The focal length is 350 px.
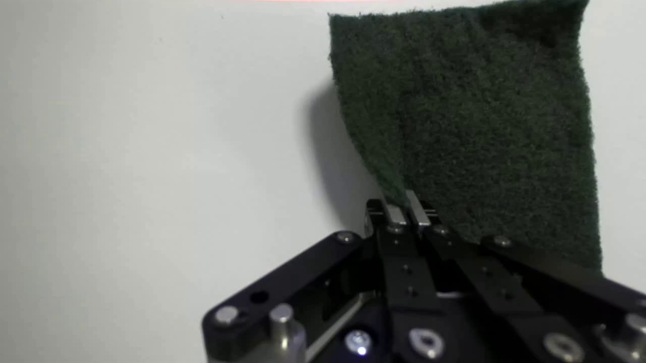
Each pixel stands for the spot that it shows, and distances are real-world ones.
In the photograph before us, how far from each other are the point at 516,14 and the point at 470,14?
1.9 centimetres

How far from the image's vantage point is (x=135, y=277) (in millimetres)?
183

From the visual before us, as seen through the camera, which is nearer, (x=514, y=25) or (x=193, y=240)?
(x=514, y=25)

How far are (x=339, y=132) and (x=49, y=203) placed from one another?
6.01 inches

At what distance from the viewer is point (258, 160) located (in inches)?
6.73

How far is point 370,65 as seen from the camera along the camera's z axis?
16.1 centimetres

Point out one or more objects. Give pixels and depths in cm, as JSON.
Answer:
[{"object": "white counter", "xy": [151, 176], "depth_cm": 17.4}, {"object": "dark grey-green towel", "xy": [484, 110], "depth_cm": 16.2}]

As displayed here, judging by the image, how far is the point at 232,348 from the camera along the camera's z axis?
79 millimetres

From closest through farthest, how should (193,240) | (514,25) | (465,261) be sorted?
(465,261)
(514,25)
(193,240)

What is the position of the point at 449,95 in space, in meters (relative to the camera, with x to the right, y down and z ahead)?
(0.062, -0.041, 0.163)

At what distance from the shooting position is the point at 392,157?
0.17 m

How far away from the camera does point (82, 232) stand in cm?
17.9

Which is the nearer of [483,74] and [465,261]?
[465,261]

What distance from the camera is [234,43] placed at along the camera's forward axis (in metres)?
0.16

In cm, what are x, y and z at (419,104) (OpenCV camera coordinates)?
(4.9, -3.7, 16.5)

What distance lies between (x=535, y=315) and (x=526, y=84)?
11.9 centimetres

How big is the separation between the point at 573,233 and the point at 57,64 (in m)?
0.26

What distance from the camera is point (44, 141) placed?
0.567 ft
